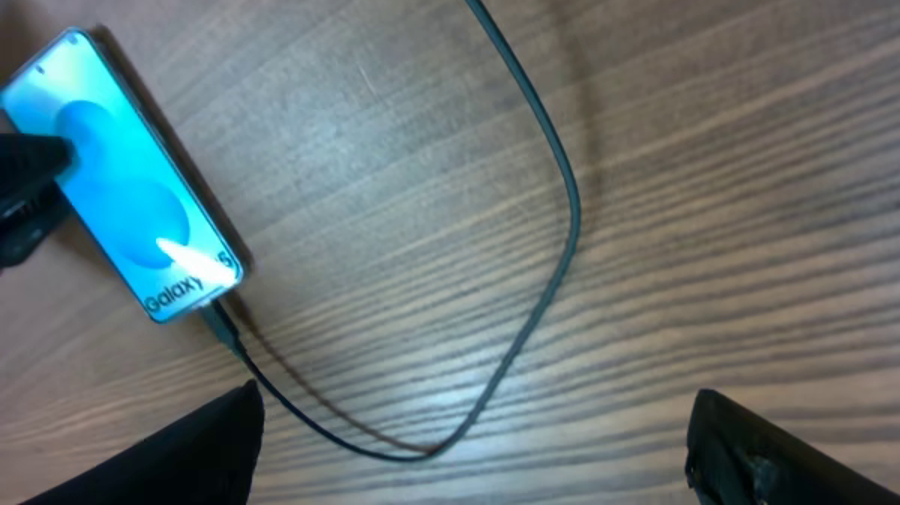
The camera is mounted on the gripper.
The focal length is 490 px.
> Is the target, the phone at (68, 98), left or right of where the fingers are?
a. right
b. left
b. left
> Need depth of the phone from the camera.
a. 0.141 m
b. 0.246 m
b. 0.246 m
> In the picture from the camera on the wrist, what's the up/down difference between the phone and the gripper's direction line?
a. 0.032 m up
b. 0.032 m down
a. 0.032 m up
